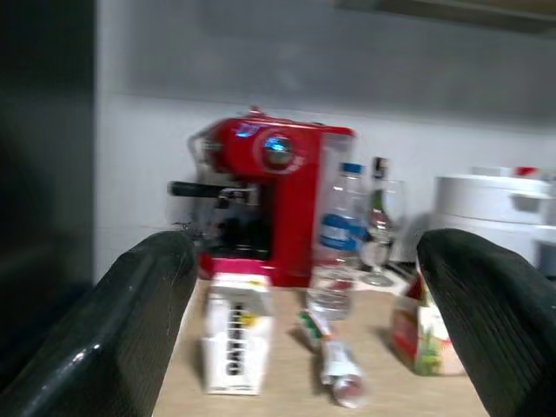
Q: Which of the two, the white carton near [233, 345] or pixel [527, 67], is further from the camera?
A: Pixel [527, 67]
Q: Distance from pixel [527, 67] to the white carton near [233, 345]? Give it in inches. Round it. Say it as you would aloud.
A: Thirty-nine inches
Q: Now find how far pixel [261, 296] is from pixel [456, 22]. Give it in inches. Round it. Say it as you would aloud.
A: Thirty-four inches
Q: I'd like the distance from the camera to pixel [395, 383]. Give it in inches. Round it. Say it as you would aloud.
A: Fourteen inches
